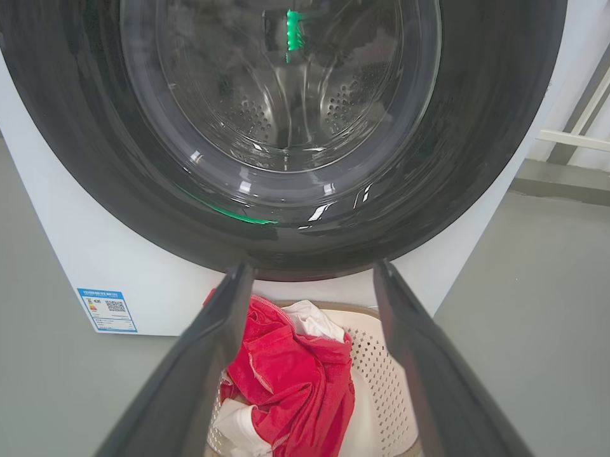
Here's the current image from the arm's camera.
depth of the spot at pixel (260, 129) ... 0.393 meters
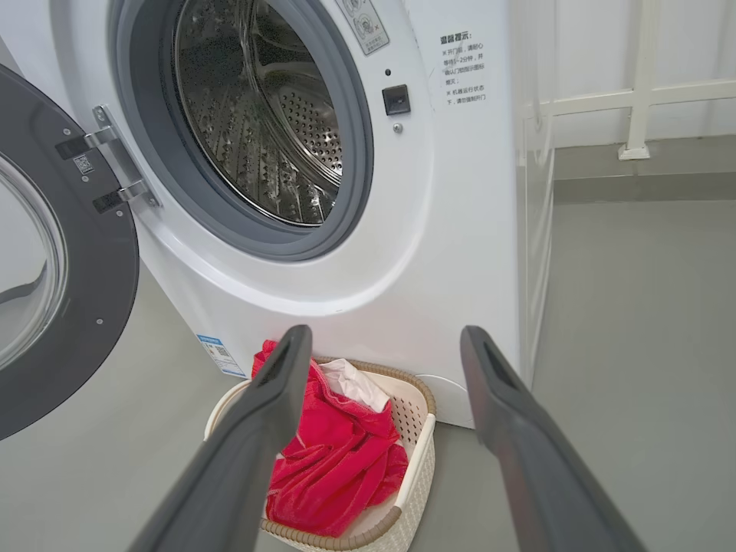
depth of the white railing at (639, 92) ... 1.038 meters
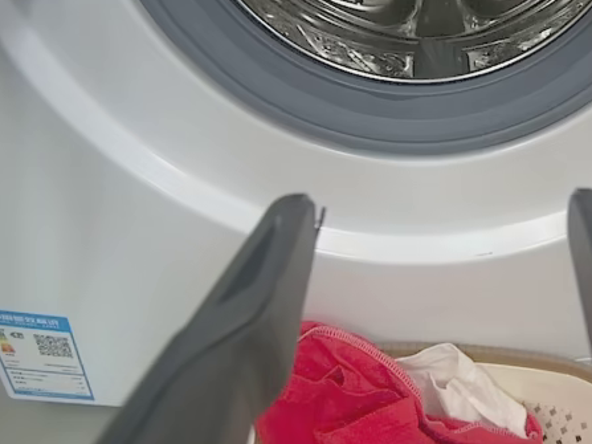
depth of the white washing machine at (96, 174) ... 0.464 meters
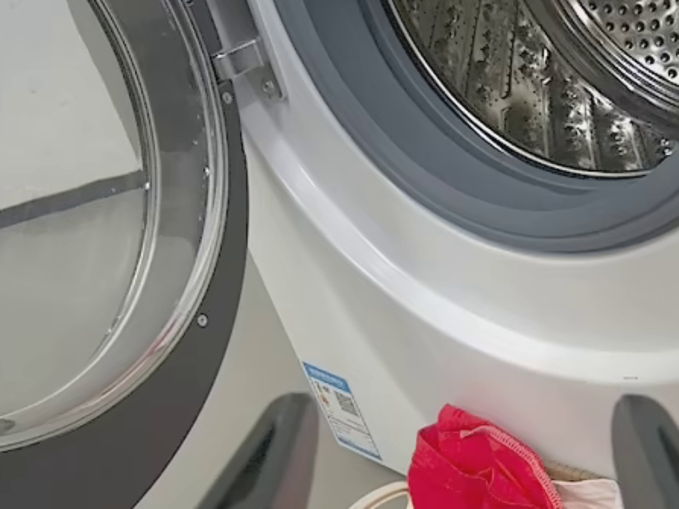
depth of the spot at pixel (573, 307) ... 0.457 meters
